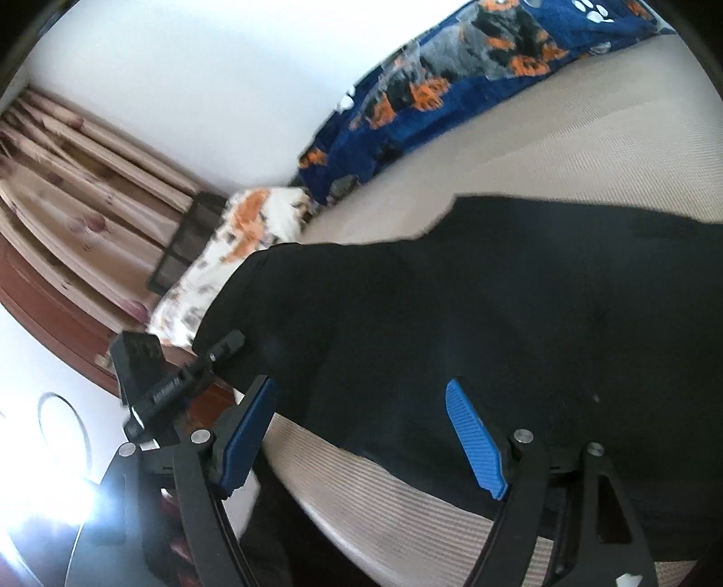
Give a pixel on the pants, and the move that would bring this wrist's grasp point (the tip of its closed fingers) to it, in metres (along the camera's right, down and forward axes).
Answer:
(475, 307), offset (0.078, -0.034, 0.049)

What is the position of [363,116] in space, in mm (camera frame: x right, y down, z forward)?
(9, -366, 450)

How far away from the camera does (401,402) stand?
0.189m

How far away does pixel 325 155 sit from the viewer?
61.2 centimetres

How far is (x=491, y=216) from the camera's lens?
19.7 centimetres

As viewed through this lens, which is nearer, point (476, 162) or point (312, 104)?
point (476, 162)

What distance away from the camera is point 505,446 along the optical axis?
0.221ft

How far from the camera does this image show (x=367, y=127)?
0.448m

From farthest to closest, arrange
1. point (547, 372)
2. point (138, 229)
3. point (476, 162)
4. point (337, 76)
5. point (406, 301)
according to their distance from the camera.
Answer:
point (138, 229) → point (337, 76) → point (476, 162) → point (406, 301) → point (547, 372)

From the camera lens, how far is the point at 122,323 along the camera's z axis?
792 millimetres

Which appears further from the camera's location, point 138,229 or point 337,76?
point 138,229

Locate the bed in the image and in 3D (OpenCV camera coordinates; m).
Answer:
(565, 149), at (0.194, -0.145, 0.174)

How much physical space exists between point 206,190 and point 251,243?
565 mm

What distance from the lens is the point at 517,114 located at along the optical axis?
0.832 ft

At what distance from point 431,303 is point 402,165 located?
13.75 inches

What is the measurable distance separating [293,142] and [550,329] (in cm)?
83.1

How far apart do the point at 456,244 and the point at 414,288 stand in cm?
5.3

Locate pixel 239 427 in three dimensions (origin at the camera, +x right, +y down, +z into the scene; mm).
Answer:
(-37, 39, 75)

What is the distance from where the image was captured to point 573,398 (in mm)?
101
